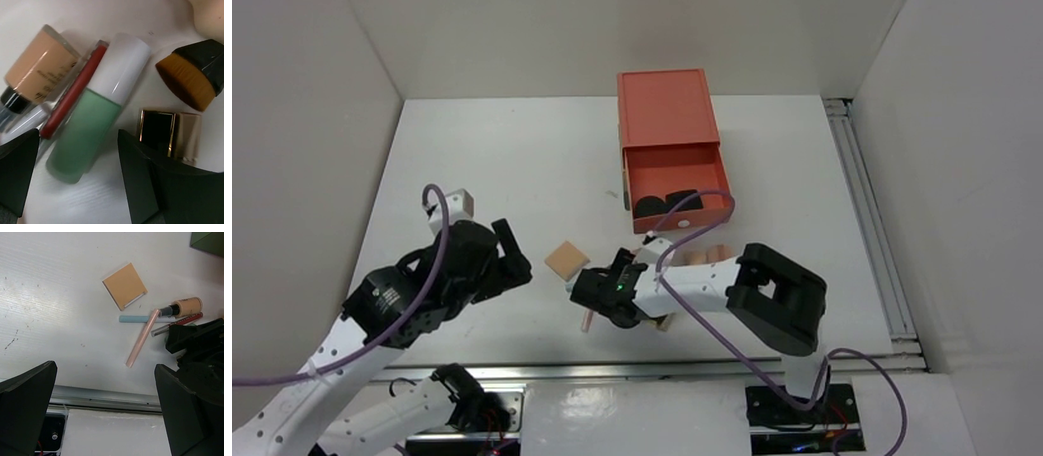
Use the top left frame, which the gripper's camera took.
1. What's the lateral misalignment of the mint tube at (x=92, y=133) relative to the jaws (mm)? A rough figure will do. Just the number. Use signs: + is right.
+12
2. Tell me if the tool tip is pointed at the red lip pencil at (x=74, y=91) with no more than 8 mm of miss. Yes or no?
no
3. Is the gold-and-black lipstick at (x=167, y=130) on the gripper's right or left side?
right
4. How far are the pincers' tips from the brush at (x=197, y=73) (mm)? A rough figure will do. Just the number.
96
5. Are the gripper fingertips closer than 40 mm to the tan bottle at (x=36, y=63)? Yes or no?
no
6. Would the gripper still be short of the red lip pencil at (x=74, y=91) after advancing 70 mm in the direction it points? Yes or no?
no
